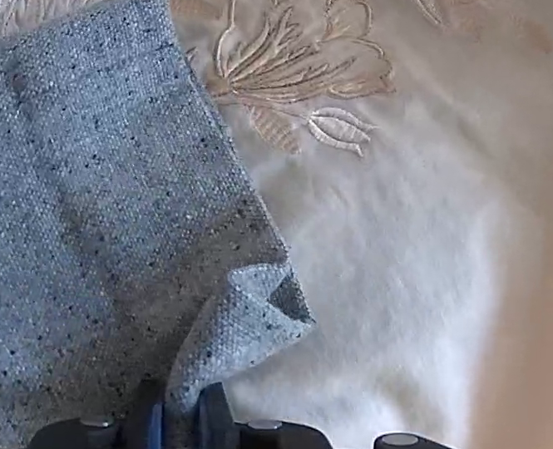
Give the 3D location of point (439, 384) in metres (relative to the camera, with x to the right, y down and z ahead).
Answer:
(0.046, 0.043, 0.163)

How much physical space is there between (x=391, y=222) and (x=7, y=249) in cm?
9.9

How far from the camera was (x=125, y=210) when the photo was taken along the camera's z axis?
0.137 meters

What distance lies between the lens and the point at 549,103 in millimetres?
165

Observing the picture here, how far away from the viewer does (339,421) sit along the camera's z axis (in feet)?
0.499

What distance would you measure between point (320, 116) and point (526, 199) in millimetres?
65

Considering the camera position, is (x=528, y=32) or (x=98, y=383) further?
(x=528, y=32)

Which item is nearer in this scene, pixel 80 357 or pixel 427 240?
pixel 80 357

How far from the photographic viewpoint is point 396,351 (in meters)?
0.161

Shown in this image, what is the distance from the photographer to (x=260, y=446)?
96 millimetres

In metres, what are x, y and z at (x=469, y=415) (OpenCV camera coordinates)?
(0.056, 0.053, 0.165)

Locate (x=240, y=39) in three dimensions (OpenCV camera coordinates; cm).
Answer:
(-0.9, -5.3, 17.3)

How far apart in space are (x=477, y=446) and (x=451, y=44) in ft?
0.381

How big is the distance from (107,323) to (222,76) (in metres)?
0.078

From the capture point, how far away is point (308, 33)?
0.175 meters

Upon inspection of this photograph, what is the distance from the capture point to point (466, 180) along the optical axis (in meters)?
0.172

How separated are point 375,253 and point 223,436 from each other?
7.9cm

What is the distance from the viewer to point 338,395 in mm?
153

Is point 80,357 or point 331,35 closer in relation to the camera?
point 80,357

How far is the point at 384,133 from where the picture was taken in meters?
0.171
